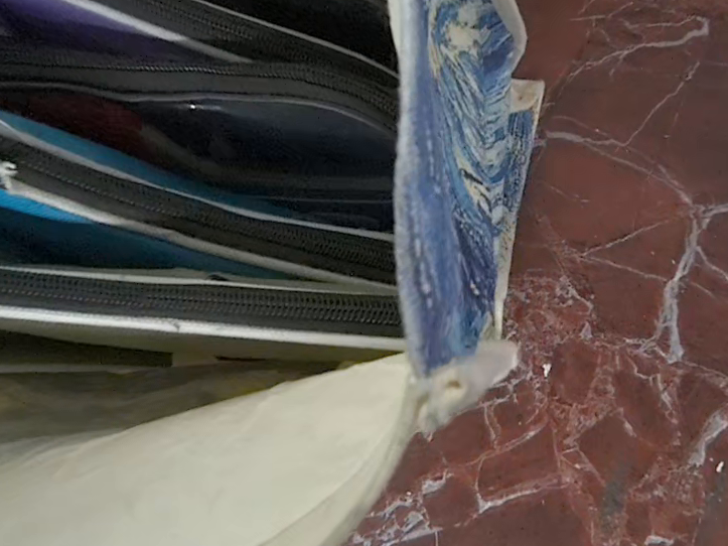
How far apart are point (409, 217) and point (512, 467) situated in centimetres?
27.7

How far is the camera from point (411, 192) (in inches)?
4.76

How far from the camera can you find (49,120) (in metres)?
0.245

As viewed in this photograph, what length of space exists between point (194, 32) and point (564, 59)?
0.764 ft

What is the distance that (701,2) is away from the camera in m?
0.379

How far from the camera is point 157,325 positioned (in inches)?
8.16

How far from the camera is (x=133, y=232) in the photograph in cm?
22.6

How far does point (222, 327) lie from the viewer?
20.6 centimetres

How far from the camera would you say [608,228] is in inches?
14.65

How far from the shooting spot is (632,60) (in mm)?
381

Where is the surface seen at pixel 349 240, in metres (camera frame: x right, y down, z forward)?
(-0.003, -0.012, 0.242)

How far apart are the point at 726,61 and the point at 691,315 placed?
0.145 meters

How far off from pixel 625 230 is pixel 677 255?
32mm

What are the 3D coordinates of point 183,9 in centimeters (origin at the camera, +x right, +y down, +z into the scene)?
(-6.2, -8.8, 24.7)

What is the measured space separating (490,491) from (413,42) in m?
0.285

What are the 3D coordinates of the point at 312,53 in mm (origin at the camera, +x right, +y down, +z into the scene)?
(-17, -74, 245)

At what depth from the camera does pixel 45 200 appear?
21.8 centimetres
